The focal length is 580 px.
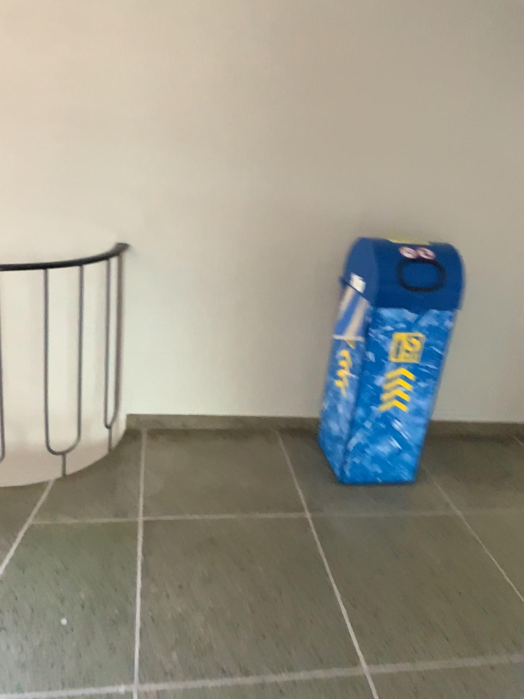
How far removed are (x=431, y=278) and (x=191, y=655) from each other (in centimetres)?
160

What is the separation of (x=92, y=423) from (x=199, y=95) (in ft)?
5.21

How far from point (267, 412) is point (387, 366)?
2.54ft

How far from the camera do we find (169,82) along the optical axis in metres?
2.36

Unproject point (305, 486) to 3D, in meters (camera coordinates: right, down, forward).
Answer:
(0.20, 0.64, 2.60)

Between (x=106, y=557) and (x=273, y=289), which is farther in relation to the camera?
(x=273, y=289)

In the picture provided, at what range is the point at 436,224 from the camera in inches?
109

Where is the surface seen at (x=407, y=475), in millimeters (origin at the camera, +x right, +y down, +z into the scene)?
(660, 604, 2652)

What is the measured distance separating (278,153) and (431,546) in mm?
1742

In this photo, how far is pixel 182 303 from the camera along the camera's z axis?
2723 millimetres

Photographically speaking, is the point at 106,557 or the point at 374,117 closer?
the point at 106,557

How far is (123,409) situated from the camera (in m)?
2.85

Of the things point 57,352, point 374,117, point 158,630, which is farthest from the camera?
point 57,352

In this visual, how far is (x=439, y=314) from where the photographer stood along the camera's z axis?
236cm

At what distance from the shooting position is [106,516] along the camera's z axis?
226 cm

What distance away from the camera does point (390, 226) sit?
275cm

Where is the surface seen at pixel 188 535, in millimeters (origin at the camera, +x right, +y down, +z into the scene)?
(-275, 732, 2215)

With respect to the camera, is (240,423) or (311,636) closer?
(311,636)

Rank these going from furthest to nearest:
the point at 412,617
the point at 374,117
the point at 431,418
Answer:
the point at 431,418 → the point at 374,117 → the point at 412,617

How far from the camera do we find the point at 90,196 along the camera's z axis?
2.48 metres

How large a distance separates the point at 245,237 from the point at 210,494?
3.74ft

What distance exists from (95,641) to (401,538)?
1.21 m

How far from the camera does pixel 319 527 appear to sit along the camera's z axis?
2.35 m
